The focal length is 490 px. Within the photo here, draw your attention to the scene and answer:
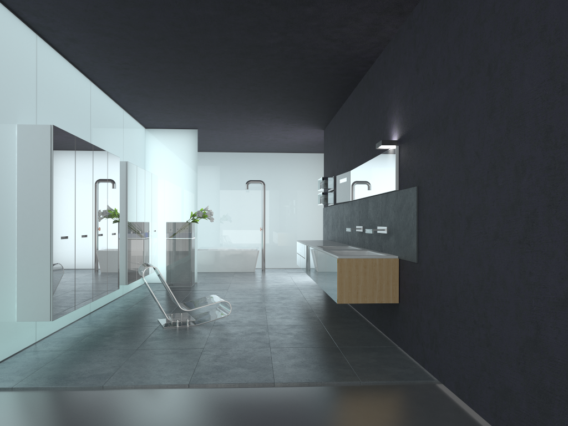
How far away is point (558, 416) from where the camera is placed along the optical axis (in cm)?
277

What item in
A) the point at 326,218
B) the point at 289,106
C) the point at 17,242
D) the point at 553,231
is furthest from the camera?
the point at 326,218

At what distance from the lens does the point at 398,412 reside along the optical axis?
12.7ft

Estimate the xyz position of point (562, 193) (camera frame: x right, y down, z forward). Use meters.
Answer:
(1.55, -0.17, 2.74)

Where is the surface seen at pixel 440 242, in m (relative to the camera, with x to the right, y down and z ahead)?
(1.44, 0.17, 4.53)

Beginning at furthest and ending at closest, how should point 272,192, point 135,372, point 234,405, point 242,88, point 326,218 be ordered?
1. point 272,192
2. point 326,218
3. point 242,88
4. point 135,372
5. point 234,405

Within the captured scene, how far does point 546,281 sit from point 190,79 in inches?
255

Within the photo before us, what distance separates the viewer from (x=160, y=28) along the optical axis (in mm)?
5845

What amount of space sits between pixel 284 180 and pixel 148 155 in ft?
17.2

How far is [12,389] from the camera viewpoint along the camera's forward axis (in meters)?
4.39

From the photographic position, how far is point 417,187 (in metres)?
5.15

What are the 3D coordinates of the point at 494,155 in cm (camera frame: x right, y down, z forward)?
(151, -49, 352)

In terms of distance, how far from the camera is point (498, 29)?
136 inches

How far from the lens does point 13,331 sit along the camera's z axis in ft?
17.9

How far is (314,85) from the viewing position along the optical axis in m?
8.23

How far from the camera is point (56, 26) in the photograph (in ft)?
19.1

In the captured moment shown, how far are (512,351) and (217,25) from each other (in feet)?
15.3

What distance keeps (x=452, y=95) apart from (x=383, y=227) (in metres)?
2.46

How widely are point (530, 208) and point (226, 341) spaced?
13.4 feet

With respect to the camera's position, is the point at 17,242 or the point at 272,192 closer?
the point at 17,242

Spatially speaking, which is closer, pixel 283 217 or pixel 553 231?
pixel 553 231

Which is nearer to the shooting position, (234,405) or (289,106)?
(234,405)

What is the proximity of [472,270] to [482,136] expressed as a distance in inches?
40.9
